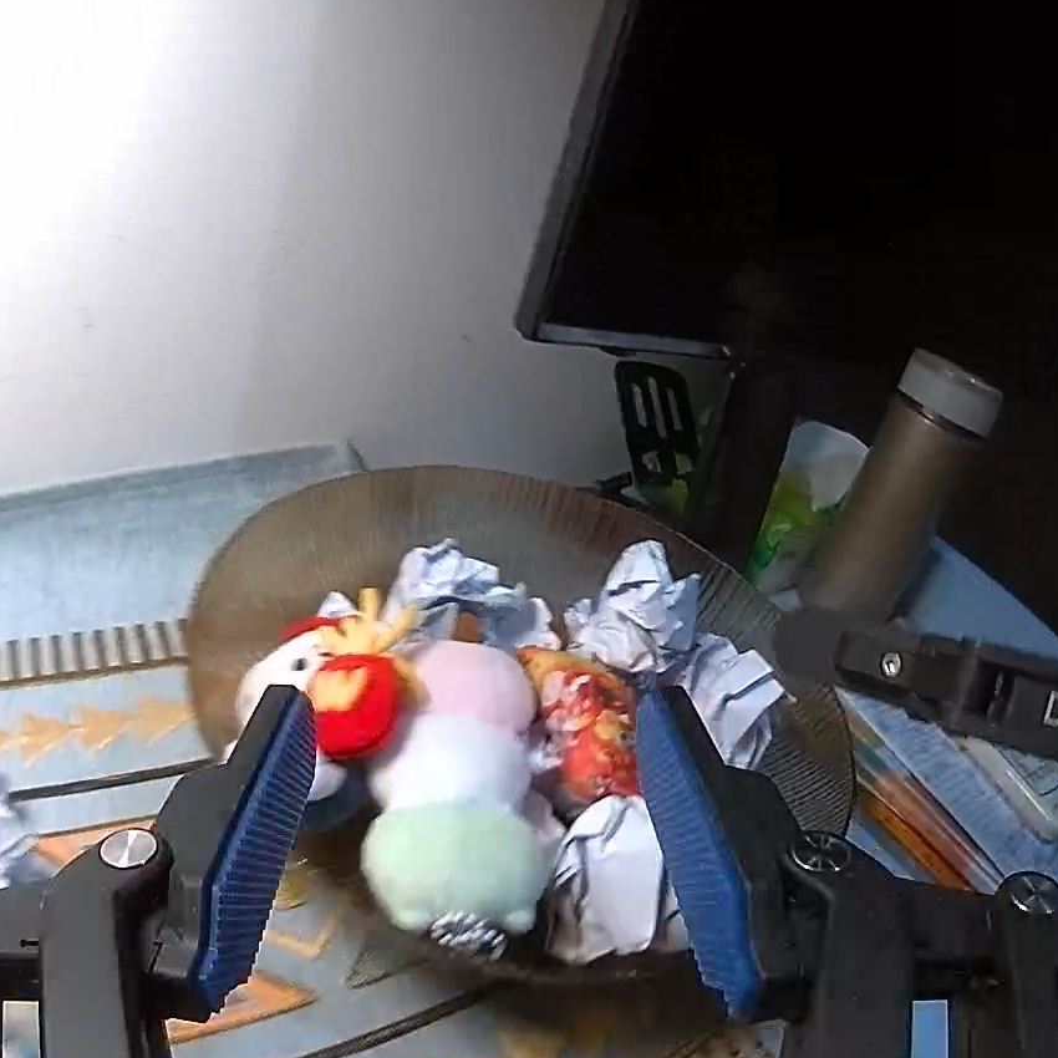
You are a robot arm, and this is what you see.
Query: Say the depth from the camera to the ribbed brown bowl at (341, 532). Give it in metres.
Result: That's 0.356 metres.
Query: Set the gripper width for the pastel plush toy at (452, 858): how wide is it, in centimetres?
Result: 4.5 centimetres, roughly.
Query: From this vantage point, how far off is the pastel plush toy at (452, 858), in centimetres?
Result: The depth is 19.0 centimetres.
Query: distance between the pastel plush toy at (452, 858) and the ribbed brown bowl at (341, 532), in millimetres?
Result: About 193 millimetres apart.
